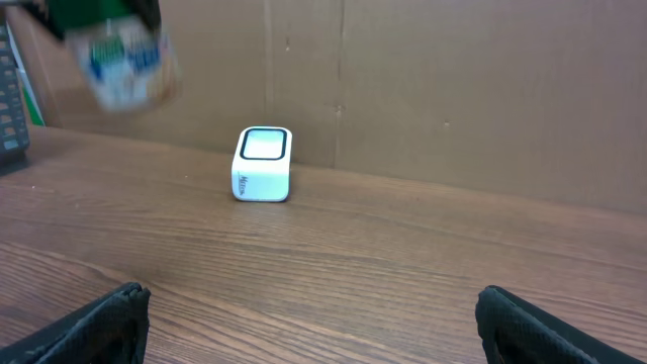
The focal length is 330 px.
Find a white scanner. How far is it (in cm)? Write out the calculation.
Position in the image: (263, 164)
Edge pixels: (232, 164), (289, 164)
Apparent size = 289 - 232 = 57 px
True size ≈ 8.9 cm
Depth = focal length × true size / apparent size = 330 × 8.9 / 57 = 51.5 cm
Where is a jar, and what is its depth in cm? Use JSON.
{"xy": [119, 46], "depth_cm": 22.0}
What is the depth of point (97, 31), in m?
0.213
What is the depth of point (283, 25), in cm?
58.2
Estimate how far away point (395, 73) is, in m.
0.558
